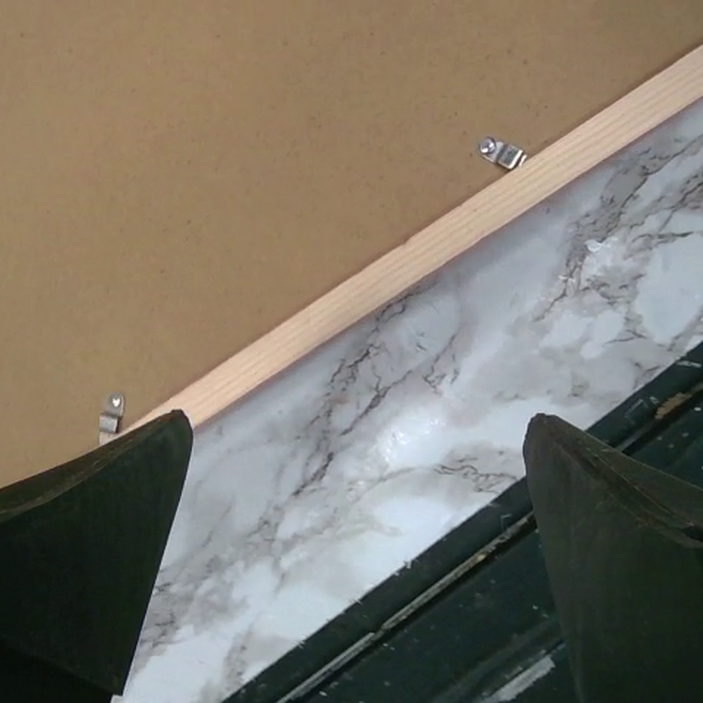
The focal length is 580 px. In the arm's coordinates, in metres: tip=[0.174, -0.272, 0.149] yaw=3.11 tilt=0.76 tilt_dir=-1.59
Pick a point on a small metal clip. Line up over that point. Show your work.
Small metal clip: pixel (506, 154)
Where the gripper would land: (375, 364)
Error right in the picture ≈ 0.059 m
Error up in the picture ≈ 0.097 m
Picture right, in the arm's axes = (cos(yaw), sin(yaw)) = (cos(3.11), sin(3.11)) = (-1.000, 0.032)
Picture up, in the arm's axes = (-sin(yaw), cos(yaw)) = (-0.032, -1.000)
Move = error right · picture right + error up · picture up = 0.059 · (-1.000, 0.032) + 0.097 · (-0.032, -1.000) = (-0.062, -0.095) m
New position = tip + move = (0.174, -0.272) + (-0.062, -0.095) = (0.112, -0.367) m
Length of the move = √((-0.062)² + (-0.095)²) = 0.113 m
Lined up before moving (within 0.02 m)? 0.113 ≥ 0.02, so no
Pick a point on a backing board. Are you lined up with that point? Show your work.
Backing board: pixel (151, 176)
Where the gripper would land: (375, 364)
Error right in the picture ≈ -0.103 m
Error up in the picture ≈ 0.090 m
Picture right, in the arm's axes = (cos(yaw), sin(yaw)) = (cos(3.11), sin(3.11)) = (-1.000, 0.032)
Picture up, in the arm's axes = (-sin(yaw), cos(yaw)) = (-0.032, -1.000)
Move = error right · picture right + error up · picture up = -0.103 · (-1.000, 0.032) + 0.090 · (-0.032, -1.000) = (0.100, -0.093) m
New position = tip + move = (0.174, -0.272) + (0.100, -0.093) = (0.274, -0.365) m
Length of the move = √(0.100² + (-0.093)²) = 0.137 m
Lined up (within 0.02 m)? 0.137 ≥ 0.02, so no
